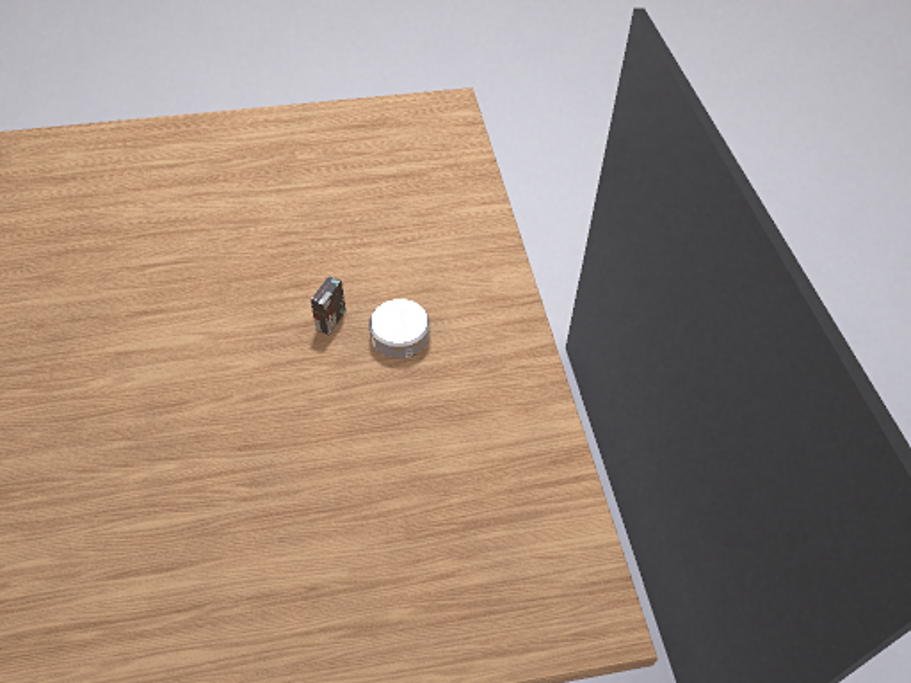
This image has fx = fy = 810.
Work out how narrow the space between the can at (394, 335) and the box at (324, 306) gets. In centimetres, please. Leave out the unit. 4.9
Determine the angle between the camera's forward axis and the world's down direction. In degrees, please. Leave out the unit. 38
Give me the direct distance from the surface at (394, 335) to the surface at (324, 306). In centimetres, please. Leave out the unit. 10.2
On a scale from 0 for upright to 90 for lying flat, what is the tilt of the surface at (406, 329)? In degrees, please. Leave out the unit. 89
